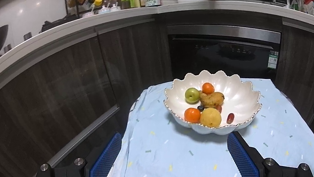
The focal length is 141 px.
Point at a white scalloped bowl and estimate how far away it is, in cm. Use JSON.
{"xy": [240, 93], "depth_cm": 43.7}
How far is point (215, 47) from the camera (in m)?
0.65
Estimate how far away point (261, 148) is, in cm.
28.0
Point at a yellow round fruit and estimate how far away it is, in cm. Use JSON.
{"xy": [211, 117], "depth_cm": 32.4}
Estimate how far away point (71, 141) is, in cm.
40.8
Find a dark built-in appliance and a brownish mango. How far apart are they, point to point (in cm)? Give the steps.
Dark built-in appliance: at (224, 54), depth ≈ 64.1 cm
Brownish mango: at (212, 99), depth ≈ 41.0 cm
Difference across the image ≈ 24.6 cm
Depth difference = 64.1 − 41.0 = 23.1 cm
Distance = √(difference across the image² + depth difference²) = √(24.6² + 23.1²) = 33.7 cm
